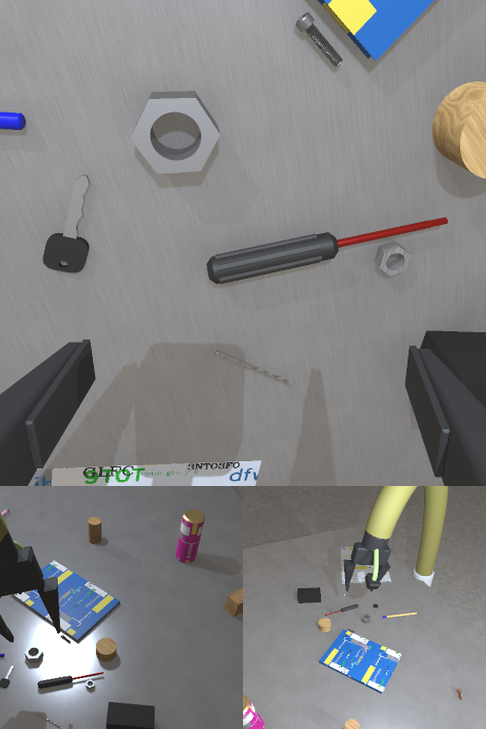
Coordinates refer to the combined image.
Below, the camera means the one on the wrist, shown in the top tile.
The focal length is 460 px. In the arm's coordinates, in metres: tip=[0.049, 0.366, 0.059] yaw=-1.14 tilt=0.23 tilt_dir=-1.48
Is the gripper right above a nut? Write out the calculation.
Nut: pixel (168, 155)
Spot straight below the gripper: (219, 194)
Gap right in the picture ≈ -0.022 m
Gap up in the picture ≈ 0.024 m
Picture right, in the arm's axes = (cos(yaw), sin(yaw)) = (cos(-1.14), sin(-1.14)) = (0.418, -0.909)
Picture up, in the arm's axes = (-sin(yaw), cos(yaw)) = (0.909, 0.418)
Move = gap right * picture right + gap up * picture up = -0.022 * (0.418, -0.909) + 0.024 * (0.909, 0.418) = (0.013, 0.030) m
Goal = tip + move = (0.049, 0.366) + (0.013, 0.030) = (0.062, 0.396) m
Distance to move = sqrt(0.013^2 + 0.030^2) = 0.033 m
Lined up (within 0.02 m)? 0.033 >= 0.02, so no
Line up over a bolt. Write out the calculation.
Bolt: pixel (318, 38)
Spot straight below the gripper: (219, 194)
Gap right in the picture ≈ 0.045 m
Gap up in the picture ≈ 0.073 m
Picture right, in the arm's axes = (cos(yaw), sin(yaw)) = (cos(-1.14), sin(-1.14)) = (0.418, -0.909)
Picture up, in the arm's axes = (-sin(yaw), cos(yaw)) = (0.909, 0.418)
Move = gap right * picture right + gap up * picture up = 0.045 * (0.418, -0.909) + 0.073 * (0.909, 0.418) = (0.085, -0.010) m
Goal = tip + move = (0.049, 0.366) + (0.085, -0.010) = (0.134, 0.356) m
Distance to move = sqrt(0.085^2 + (-0.010)^2) = 0.086 m
Lined up already (within 0.02 m)? 0.086 >= 0.02, so no
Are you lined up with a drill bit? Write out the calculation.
Drill bit: pixel (250, 366)
Spot straight below the gripper: (219, 194)
Gap right in the picture ≈ 0.013 m
Gap up in the picture ≈ -0.108 m
Picture right, in the arm's axes = (cos(yaw), sin(yaw)) = (cos(-1.14), sin(-1.14)) = (0.418, -0.909)
Picture up, in the arm's axes = (-sin(yaw), cos(yaw)) = (0.909, 0.418)
Move = gap right * picture right + gap up * picture up = 0.013 * (0.418, -0.909) + (-0.108) * (0.909, 0.418) = (-0.093, -0.057) m
Goal = tip + move = (0.049, 0.366) + (-0.093, -0.057) = (-0.044, 0.309) m
Distance to move = sqrt((-0.093)^2 + (-0.057)^2) = 0.109 m
Lined up (within 0.02 m)? 0.109 >= 0.02, so no
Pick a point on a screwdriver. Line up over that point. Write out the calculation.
Screwdriver: pixel (294, 253)
Spot straight below the gripper: (219, 194)
Gap right in the picture ≈ 0.034 m
Gap up in the picture ≈ -0.028 m
Picture right, in the arm's axes = (cos(yaw), sin(yaw)) = (cos(-1.14), sin(-1.14)) = (0.418, -0.909)
Picture up, in the arm's axes = (-sin(yaw), cos(yaw)) = (0.909, 0.418)
Move = gap right * picture right + gap up * picture up = 0.034 * (0.418, -0.909) + (-0.028) * (0.909, 0.418) = (-0.011, -0.043) m
Goal = tip + move = (0.049, 0.366) + (-0.011, -0.043) = (0.038, 0.323) m
Distance to move = sqrt((-0.011)^2 + (-0.043)^2) = 0.044 m
Lined up already (within 0.02 m)? 0.044 >= 0.02, so no
